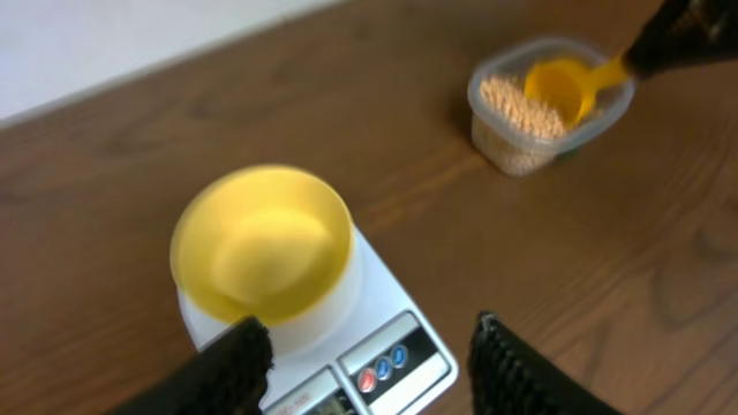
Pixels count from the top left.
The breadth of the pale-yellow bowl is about 12 cm.
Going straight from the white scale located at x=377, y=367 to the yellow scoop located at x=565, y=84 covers 30 cm.
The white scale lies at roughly 27 cm from the camera.
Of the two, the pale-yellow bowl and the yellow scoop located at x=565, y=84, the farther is the yellow scoop.
